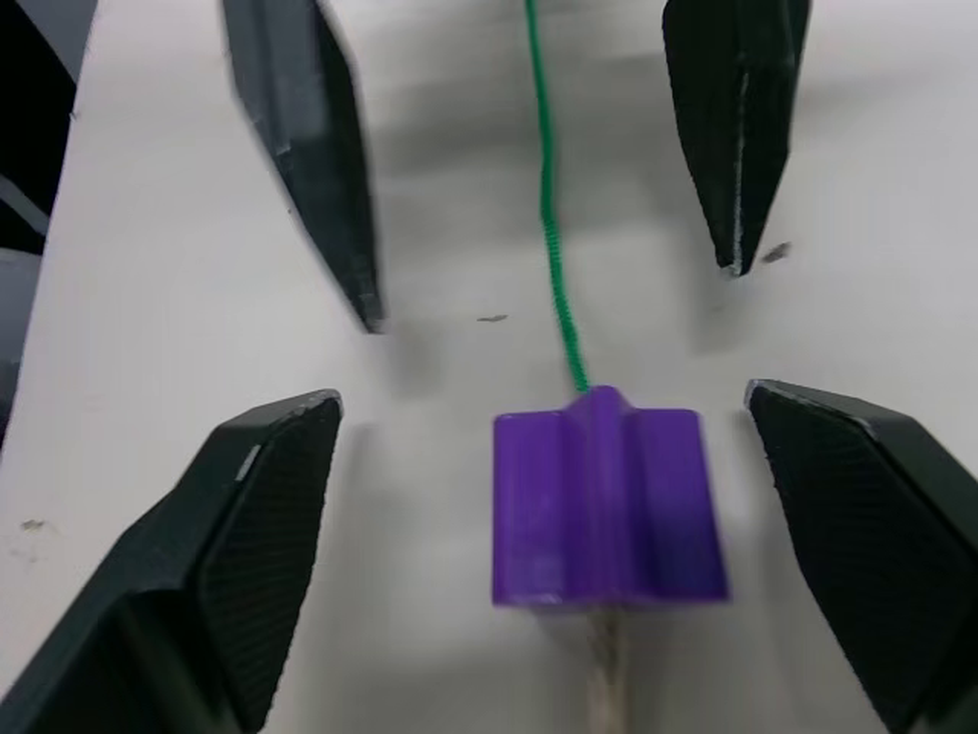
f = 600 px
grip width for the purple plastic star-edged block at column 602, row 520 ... 3.3 cm
